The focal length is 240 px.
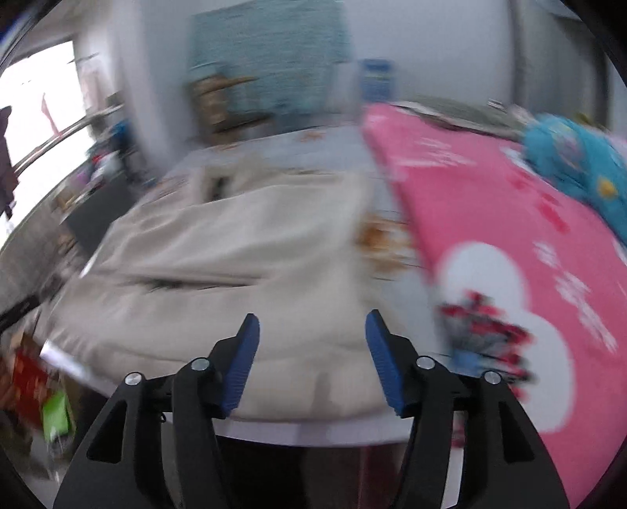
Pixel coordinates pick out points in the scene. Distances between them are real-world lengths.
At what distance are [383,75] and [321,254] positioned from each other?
182.4 centimetres

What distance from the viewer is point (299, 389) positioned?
16.5 centimetres

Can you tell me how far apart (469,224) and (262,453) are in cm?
30.9

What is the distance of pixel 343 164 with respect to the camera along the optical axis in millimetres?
445

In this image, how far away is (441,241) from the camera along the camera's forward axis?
242mm

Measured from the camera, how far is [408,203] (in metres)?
0.33

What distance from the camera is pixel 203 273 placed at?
255 mm

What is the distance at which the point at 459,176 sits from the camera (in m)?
0.32

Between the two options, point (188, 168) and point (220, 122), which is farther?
point (220, 122)

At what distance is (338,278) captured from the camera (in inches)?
8.71

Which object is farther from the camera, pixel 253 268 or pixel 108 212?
pixel 108 212

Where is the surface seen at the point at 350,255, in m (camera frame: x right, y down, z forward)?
(0.038, -0.003, 0.233)

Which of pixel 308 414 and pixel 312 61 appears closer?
pixel 308 414

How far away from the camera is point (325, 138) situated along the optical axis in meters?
0.59

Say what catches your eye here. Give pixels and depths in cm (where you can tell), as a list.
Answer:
- teal panel [271, 46]
- pink blanket [490, 219]: 23.8 cm

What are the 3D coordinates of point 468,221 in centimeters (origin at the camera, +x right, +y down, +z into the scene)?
(18.8, -4.5, 24.1)

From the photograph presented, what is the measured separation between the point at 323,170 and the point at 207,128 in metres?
1.83

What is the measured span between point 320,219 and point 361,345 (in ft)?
0.55
